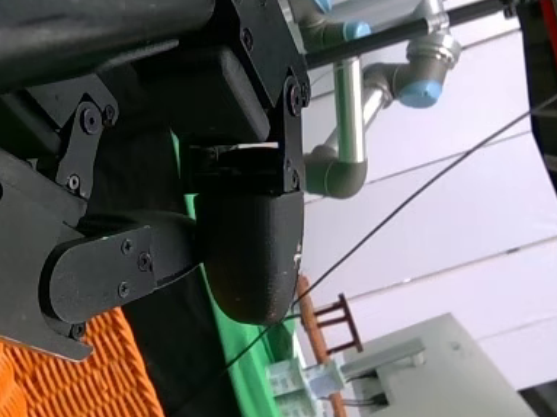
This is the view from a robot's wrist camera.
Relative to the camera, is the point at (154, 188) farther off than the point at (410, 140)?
no
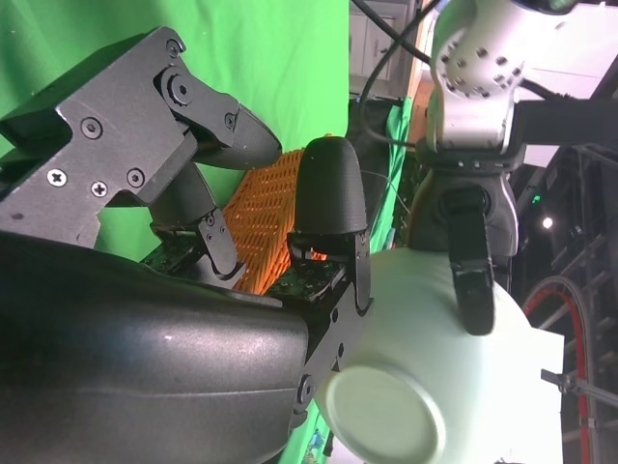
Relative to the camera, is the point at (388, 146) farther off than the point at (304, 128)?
yes
